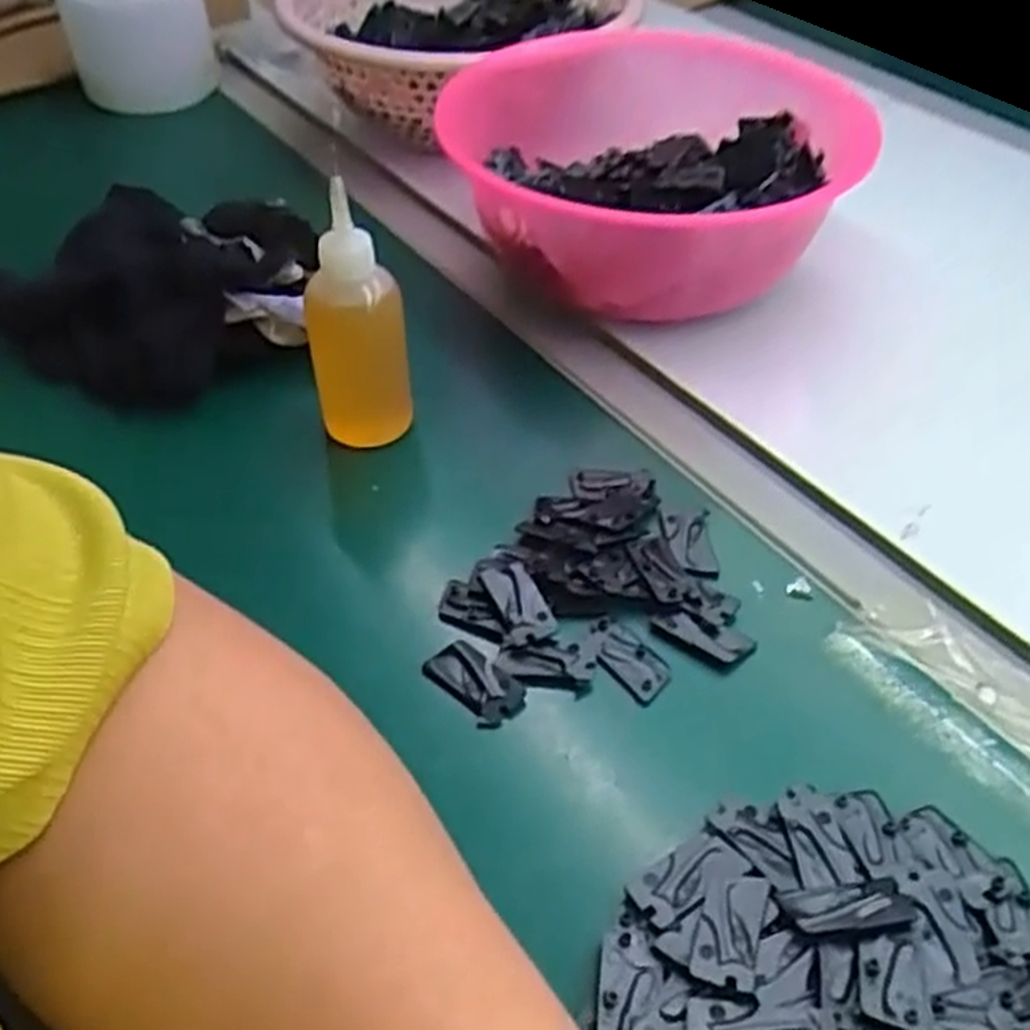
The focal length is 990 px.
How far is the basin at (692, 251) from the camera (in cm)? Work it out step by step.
Opposite edges: (435, 133), (884, 133)
True size ≈ 21.4 cm
Size in pixels = 884 − 435 = 449 px
Depth = focal length × true size / size in pixels = 990 × 21.4 / 449 = 47.2 cm
